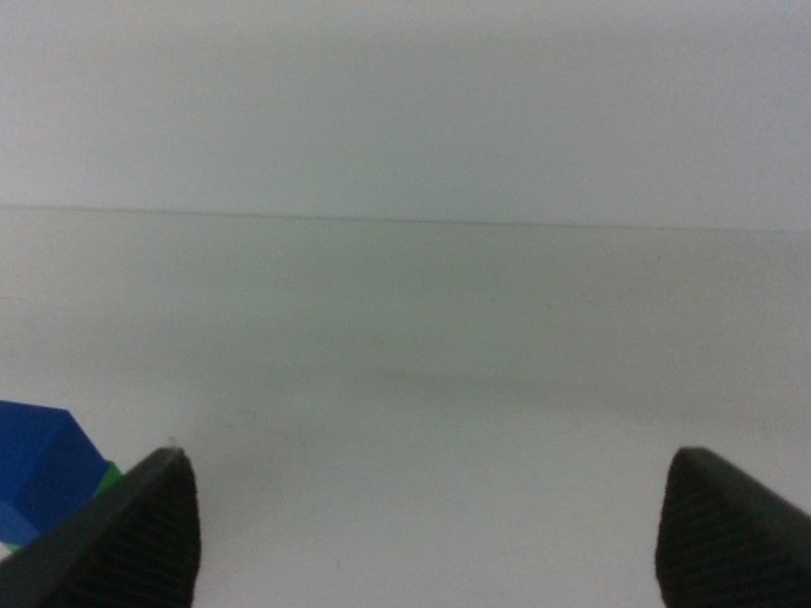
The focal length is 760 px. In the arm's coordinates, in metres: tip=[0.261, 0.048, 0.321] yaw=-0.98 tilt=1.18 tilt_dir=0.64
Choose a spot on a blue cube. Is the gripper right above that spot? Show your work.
Blue cube: at (12, 468)
Going straight down, the gripper lands: below the image
Offset right in the image ≈ -0.199 m
Offset up in the image ≈ 0.141 m
Image right, in the arm's axes = (cos(yaw), sin(yaw)) = (cos(-0.98), sin(-0.98)) = (0.557, -0.830)
Image up, in the arm's axes = (-sin(yaw), cos(yaw)) = (0.830, 0.557)
Move = offset right · image right + offset up · image up = -0.199 · (0.557, -0.830) + 0.141 · (0.830, 0.557) = (0.006, 0.244) m
Goal = tip + move = (0.261, 0.048) + (0.006, 0.244) = (0.267, 0.292) m
Length of the move = √(0.006² + 0.244²) = 0.244 m
Lined up (within 0.02 m)? 0.244 ≥ 0.02, so no
